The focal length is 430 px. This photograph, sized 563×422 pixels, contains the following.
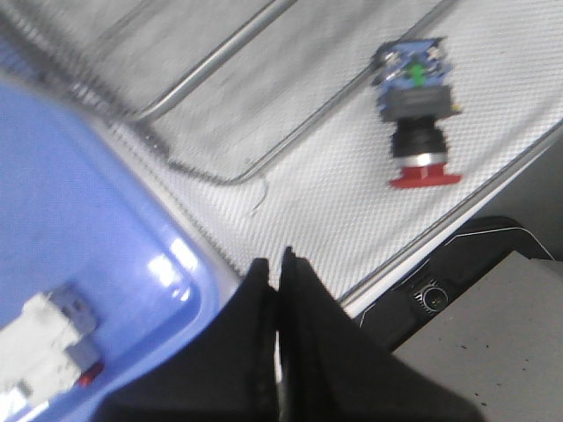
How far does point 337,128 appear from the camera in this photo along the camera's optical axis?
0.33 m

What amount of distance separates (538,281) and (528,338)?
15.3 centimetres

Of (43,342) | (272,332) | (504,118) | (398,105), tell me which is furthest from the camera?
(504,118)

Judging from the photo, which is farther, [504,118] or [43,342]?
[504,118]

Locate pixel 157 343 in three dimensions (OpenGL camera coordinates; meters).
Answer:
(-0.090, -0.110, -0.313)

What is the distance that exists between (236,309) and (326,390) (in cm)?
3.2

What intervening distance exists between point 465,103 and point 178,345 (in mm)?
274

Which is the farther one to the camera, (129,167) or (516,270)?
(516,270)

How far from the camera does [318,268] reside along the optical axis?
33.2 cm

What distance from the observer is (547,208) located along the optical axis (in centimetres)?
102.5

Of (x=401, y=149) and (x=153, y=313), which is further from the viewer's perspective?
(x=153, y=313)

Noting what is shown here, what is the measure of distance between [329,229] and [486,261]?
30.88 inches

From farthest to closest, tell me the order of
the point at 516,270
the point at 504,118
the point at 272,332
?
the point at 516,270 → the point at 504,118 → the point at 272,332

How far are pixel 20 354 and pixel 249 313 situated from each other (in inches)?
11.26

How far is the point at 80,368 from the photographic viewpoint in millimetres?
305

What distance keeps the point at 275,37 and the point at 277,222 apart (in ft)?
0.46

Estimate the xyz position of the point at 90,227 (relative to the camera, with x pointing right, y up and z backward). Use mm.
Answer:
(-147, -27, -333)

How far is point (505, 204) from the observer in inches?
40.72

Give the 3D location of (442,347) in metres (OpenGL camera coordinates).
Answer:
(0.297, -0.289, -0.804)

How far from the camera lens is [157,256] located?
1.088ft

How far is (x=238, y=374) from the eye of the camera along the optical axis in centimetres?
6.6

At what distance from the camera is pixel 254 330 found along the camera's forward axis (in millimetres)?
82

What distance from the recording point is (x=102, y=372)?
33.0cm
